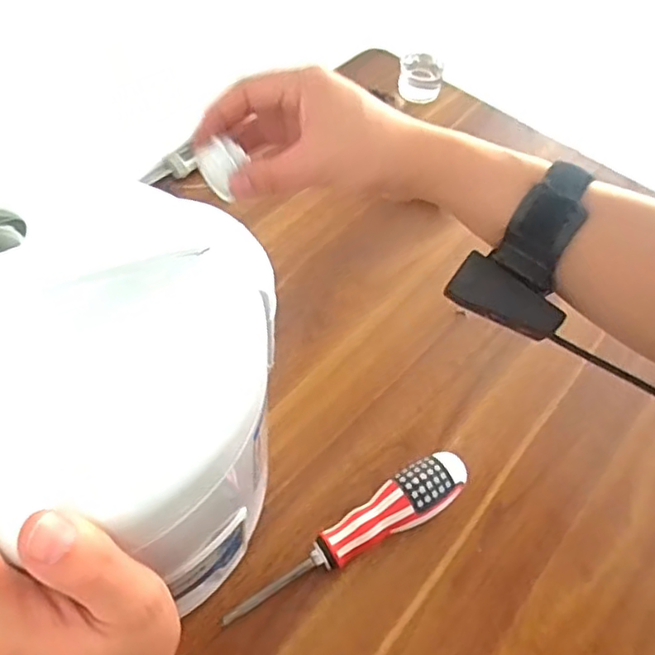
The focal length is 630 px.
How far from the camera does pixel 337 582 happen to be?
1.372 feet

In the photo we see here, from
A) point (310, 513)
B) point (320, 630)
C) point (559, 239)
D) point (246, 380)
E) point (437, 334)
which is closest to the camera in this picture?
point (246, 380)

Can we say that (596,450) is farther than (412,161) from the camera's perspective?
Yes

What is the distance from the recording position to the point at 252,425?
0.988 feet

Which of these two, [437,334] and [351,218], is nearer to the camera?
[437,334]

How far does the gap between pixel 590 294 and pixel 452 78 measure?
89.79 inches

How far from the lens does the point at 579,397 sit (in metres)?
0.511

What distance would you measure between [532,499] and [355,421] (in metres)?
0.142

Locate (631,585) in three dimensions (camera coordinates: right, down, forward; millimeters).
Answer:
(206, 174, 427)

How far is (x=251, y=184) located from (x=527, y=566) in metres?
0.317

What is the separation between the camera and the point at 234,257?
1.022ft

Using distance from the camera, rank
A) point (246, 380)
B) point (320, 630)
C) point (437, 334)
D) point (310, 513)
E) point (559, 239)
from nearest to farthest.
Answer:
point (246, 380)
point (559, 239)
point (320, 630)
point (310, 513)
point (437, 334)

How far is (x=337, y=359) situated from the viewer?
1.713ft

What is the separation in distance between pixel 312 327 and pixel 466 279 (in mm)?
175

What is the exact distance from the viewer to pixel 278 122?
44.0 centimetres

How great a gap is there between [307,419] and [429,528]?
120 mm

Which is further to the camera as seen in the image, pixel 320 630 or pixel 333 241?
pixel 333 241

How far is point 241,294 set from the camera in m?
0.304

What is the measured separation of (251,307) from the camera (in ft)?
1.008

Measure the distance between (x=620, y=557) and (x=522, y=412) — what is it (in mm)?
123

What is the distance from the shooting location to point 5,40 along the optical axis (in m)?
0.910

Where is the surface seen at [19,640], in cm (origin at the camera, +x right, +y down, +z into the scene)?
(-10.7, 10.9, 22.0)

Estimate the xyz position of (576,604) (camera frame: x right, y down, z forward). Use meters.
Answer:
(0.166, 0.184, 0.419)
